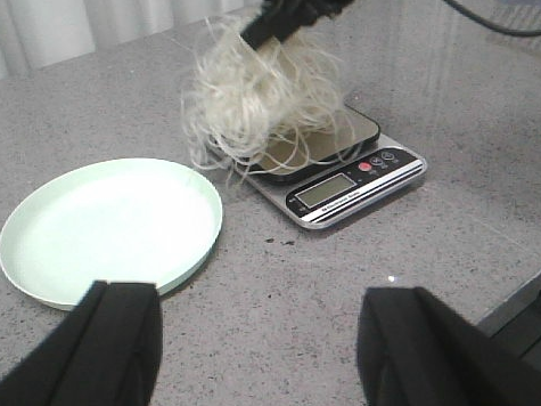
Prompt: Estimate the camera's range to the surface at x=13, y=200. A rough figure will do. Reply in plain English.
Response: In this image, the depth of the surface at x=13, y=200 is roughly 53 cm.

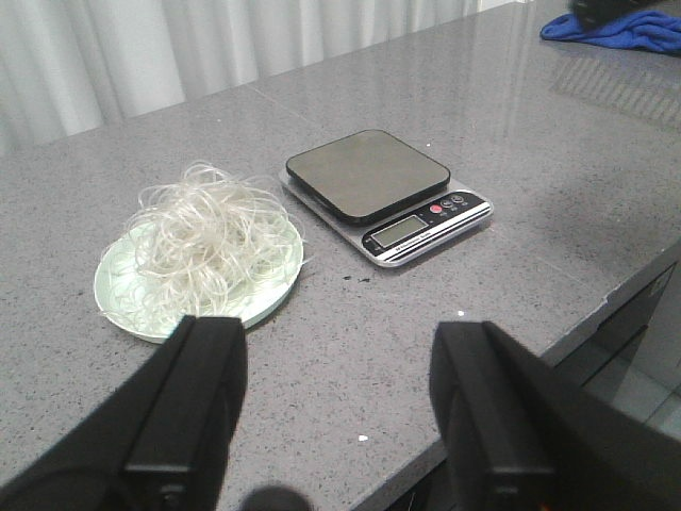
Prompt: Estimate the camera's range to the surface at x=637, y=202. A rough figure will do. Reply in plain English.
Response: In this image, the depth of the surface at x=637, y=202 is roughly 55 cm.

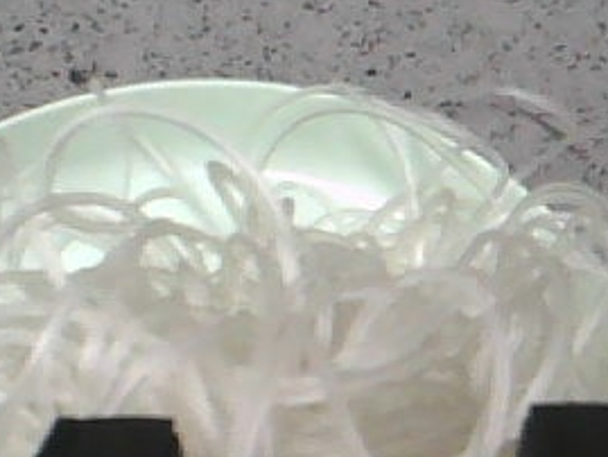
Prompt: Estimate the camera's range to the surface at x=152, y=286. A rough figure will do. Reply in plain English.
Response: In this image, the depth of the surface at x=152, y=286 is roughly 16 cm.

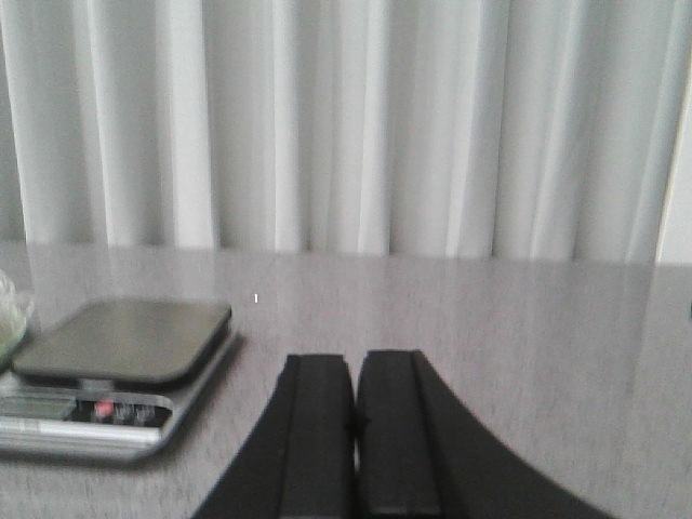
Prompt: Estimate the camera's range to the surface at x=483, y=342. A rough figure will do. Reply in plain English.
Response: In this image, the depth of the surface at x=483, y=342 is roughly 53 cm.

